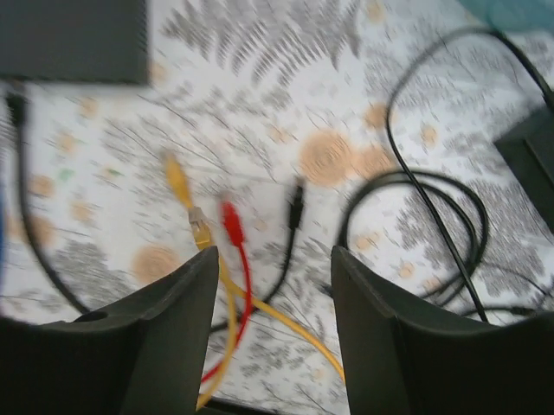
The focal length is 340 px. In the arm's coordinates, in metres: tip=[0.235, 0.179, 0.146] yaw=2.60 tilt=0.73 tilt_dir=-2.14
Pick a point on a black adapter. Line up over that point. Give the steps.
Black adapter: at (525, 147)
Going straight down, the gripper lands at: (272, 211)
Offset right in the picture ≈ 0.192 m
Offset up in the picture ≈ 0.052 m
Picture right, in the arm's axes = (cos(yaw), sin(yaw)) = (cos(2.60), sin(2.60)) = (-0.857, 0.516)
Picture up, in the arm's axes = (-sin(yaw), cos(yaw)) = (-0.516, -0.857)
Move = offset right × picture right + offset up × picture up = 0.192 × (-0.857, 0.516) + 0.052 × (-0.516, -0.857) = (-0.191, 0.055) m
Goal = tip + move = (0.235, 0.179) + (-0.191, 0.055) = (0.044, 0.234) m
Distance to move = √((-0.191)² + 0.055²) = 0.199 m
Lined up to begin with (within 0.02 m)? 0.199 ≥ 0.02, so no
